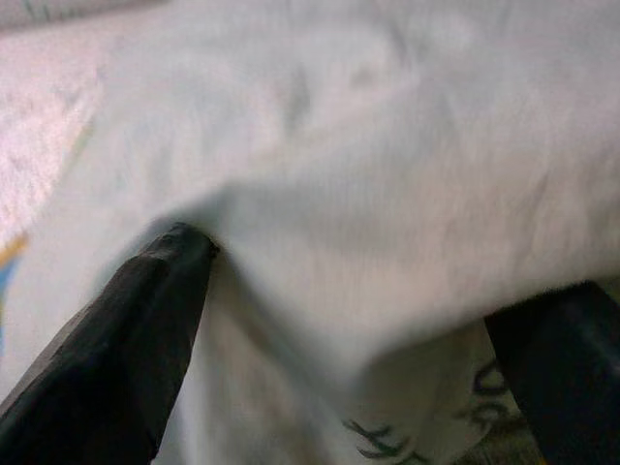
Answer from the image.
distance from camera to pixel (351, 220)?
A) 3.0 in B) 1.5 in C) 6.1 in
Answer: A
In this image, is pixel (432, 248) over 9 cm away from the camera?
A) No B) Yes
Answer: A
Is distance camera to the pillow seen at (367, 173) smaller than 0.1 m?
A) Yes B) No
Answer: A
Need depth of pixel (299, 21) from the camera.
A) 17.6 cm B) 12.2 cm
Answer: B
